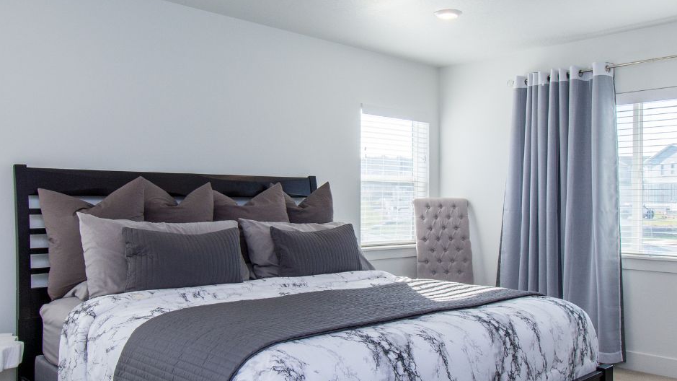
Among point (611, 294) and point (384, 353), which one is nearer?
point (384, 353)

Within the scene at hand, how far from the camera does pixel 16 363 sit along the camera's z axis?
2.81m

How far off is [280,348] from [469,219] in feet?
12.8

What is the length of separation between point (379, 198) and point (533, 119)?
4.58 ft

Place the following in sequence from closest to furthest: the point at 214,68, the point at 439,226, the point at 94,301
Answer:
the point at 94,301
the point at 214,68
the point at 439,226

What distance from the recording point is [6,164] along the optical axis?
3318mm

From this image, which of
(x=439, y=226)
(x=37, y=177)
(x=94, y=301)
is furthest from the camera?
(x=439, y=226)

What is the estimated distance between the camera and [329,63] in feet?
16.2

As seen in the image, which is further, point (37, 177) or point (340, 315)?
point (37, 177)

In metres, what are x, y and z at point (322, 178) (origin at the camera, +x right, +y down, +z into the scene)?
(-0.12, -0.09, 4.89)

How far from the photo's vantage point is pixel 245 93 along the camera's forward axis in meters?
4.38

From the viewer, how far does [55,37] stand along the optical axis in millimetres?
3505

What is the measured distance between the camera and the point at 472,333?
2.41 m

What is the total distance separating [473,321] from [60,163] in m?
2.40

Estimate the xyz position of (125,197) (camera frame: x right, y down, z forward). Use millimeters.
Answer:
(-1151, 39, 3429)

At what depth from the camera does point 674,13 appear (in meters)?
4.17

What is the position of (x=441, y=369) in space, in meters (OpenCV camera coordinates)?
(0.36, 0.63, 2.21)

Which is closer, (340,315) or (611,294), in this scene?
(340,315)

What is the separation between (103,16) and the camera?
3.69 metres

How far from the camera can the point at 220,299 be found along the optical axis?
9.42ft

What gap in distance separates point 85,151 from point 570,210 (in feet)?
11.1

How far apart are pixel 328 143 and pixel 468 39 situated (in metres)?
1.34

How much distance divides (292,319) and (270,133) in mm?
2421
